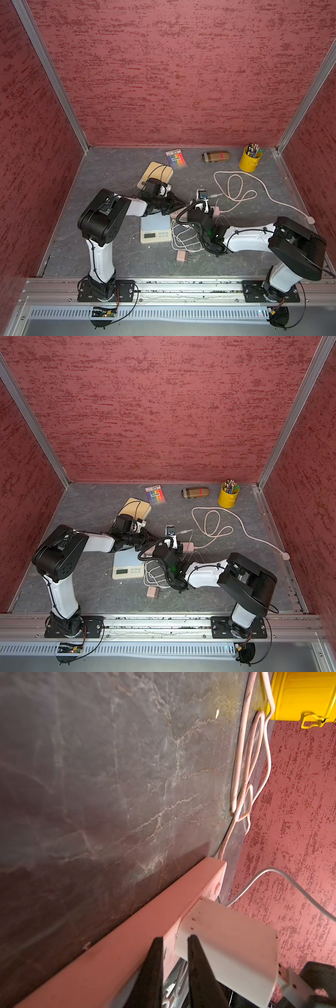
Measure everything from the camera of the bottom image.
Q: Gripper-to-white charger block near <229, 948> alignment offset, please. Use centimeters.
A: Right: 3.0 cm, down: 1.2 cm.
Q: Along the gripper's axis, how far is the white charger block near <229, 948> ahead of the jaws in centimeters?
A: 0.7 cm.
Q: How much further along its pointing direction must the tool tip go to reach the level of the pink power strip near <141, 919> in centimeters?
A: 1.9 cm.
Q: Relative to where the hand is now, is the pink power strip near <141, 919> left or right?
A: Left.
